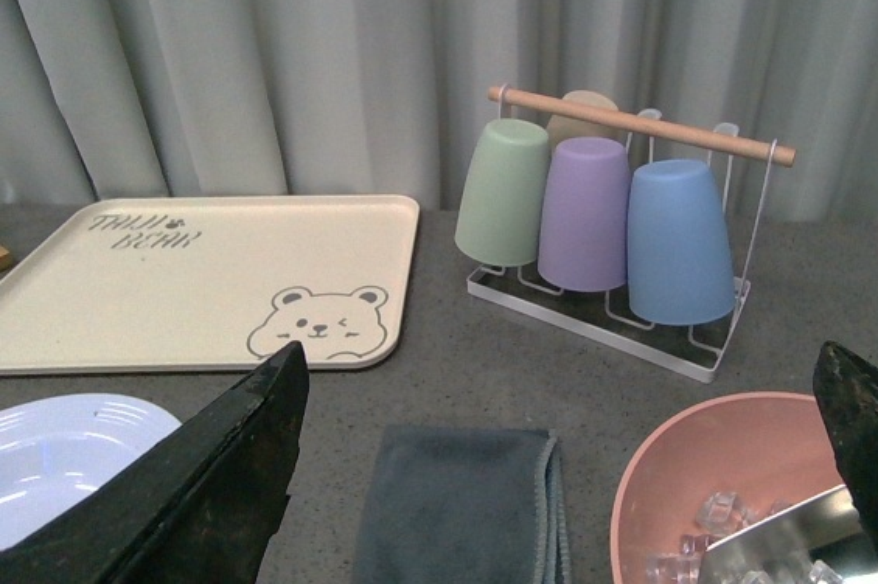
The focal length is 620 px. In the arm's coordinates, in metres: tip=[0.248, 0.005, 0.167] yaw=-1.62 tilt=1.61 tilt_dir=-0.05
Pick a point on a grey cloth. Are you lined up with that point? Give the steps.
Grey cloth: at (459, 508)
Spot straight below the gripper: below the image
Offset right in the image ≈ -0.038 m
Offset up in the image ≈ 0.170 m
Image right, in the arm's axes = (cos(yaw), sin(yaw)) = (cos(-1.62), sin(-1.62)) = (-0.049, -0.999)
Image up, in the arm's axes = (-sin(yaw), cos(yaw)) = (0.999, -0.049)
Move = offset right × image right + offset up × image up = -0.038 × (-0.049, -0.999) + 0.170 × (0.999, -0.049) = (0.172, 0.030) m
New position = tip + move = (0.248, 0.005) + (0.172, 0.030) = (0.420, 0.035) m
Length of the move = √(0.172² + 0.030²) = 0.175 m
Lined up (within 0.02 m)? 0.175 ≥ 0.02, so no
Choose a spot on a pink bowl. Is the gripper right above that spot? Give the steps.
Pink bowl: at (746, 493)
Spot straight below the gripper: below the image
Offset right in the image ≈ 0.127 m
Offset up in the image ≈ 0.159 m
Image right, in the arm's axes = (cos(yaw), sin(yaw)) = (cos(-1.62), sin(-1.62)) = (-0.049, -0.999)
Image up, in the arm's axes = (-sin(yaw), cos(yaw)) = (0.999, -0.049)
Move = offset right × image right + offset up × image up = 0.127 × (-0.049, -0.999) + 0.159 × (0.999, -0.049) = (0.153, -0.135) m
New position = tip + move = (0.248, 0.005) + (0.153, -0.135) = (0.401, -0.130) m
Length of the move = √(0.153² + (-0.135)²) = 0.204 m
Lined up (within 0.02 m)? 0.204 ≥ 0.02, so no
